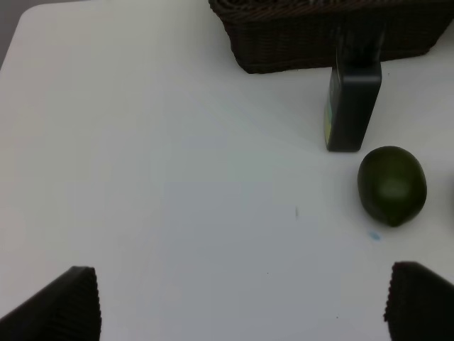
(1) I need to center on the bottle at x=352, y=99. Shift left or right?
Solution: right
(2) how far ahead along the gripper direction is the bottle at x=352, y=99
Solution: 273 mm
